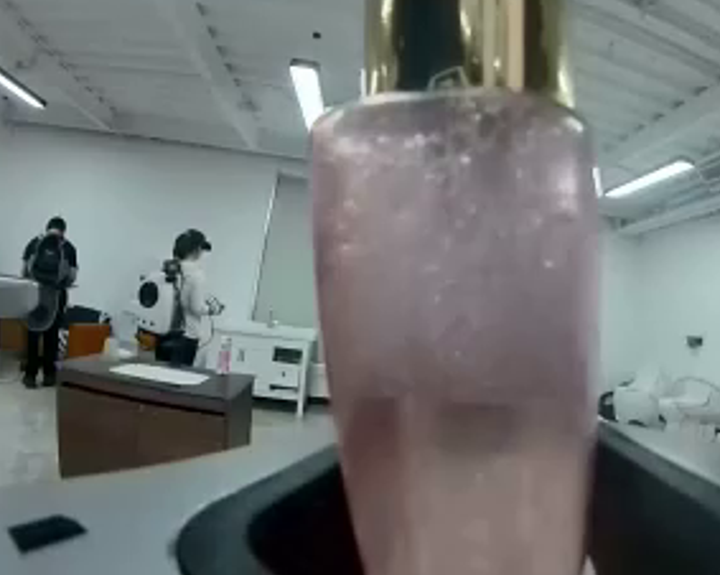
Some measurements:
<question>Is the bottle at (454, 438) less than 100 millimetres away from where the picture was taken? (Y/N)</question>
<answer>Y</answer>
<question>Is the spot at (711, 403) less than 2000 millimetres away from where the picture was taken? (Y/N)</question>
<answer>N</answer>
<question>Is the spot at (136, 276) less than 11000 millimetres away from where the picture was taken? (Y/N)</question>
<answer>Y</answer>
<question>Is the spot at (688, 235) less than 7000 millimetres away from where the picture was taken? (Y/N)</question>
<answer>Y</answer>
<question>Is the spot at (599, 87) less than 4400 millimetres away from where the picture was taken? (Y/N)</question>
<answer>Y</answer>
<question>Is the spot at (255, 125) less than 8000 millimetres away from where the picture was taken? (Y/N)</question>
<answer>Y</answer>
